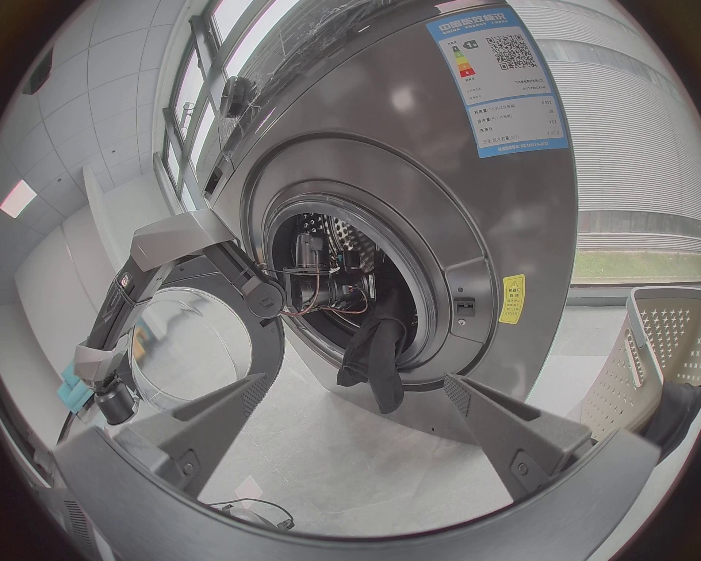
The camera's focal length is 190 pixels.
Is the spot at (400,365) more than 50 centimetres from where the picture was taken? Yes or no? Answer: No
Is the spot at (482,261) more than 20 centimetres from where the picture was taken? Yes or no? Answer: No
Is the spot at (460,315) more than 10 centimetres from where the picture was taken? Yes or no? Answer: Yes
